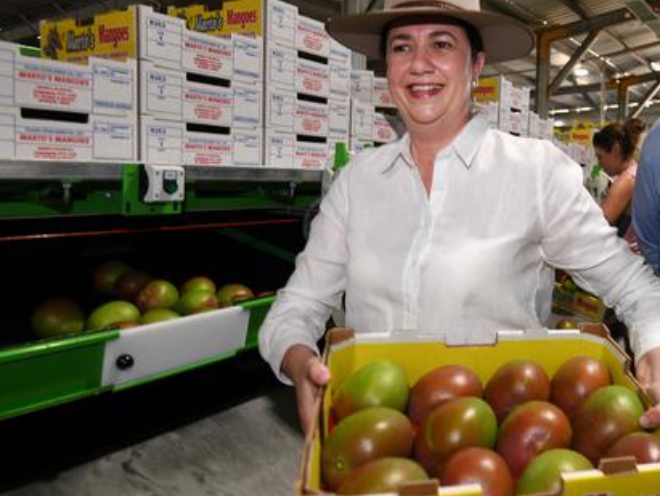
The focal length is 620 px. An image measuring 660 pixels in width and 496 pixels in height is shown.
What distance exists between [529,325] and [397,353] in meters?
0.39

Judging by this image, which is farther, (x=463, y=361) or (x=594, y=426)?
(x=463, y=361)

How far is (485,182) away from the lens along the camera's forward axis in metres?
1.40

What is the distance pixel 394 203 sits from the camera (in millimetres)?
1461

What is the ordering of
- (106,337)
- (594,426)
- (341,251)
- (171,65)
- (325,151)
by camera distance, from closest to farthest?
(594,426)
(341,251)
(106,337)
(171,65)
(325,151)

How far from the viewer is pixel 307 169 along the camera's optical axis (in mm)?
2884

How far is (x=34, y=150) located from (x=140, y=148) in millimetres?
386

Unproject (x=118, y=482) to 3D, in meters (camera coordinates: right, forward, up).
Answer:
(-0.73, 2.30, -0.82)

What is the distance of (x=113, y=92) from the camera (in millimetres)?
2224

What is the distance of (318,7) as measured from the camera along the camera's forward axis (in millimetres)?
8735

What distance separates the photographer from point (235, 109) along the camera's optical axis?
8.59ft

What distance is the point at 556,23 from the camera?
836 cm

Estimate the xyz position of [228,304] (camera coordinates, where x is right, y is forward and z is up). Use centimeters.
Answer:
(-41, 268, -23)

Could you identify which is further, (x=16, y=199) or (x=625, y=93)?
(x=625, y=93)

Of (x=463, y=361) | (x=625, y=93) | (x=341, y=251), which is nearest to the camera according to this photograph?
(x=463, y=361)

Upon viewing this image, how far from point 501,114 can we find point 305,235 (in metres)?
2.61

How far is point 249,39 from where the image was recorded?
2.64 m

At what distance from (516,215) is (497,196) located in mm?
62

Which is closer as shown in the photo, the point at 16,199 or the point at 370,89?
the point at 16,199

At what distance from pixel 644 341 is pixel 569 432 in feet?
1.01

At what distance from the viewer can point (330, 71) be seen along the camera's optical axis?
9.92 ft

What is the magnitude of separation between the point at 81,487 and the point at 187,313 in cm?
72

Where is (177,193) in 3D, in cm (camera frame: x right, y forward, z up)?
(-53, 226, 19)
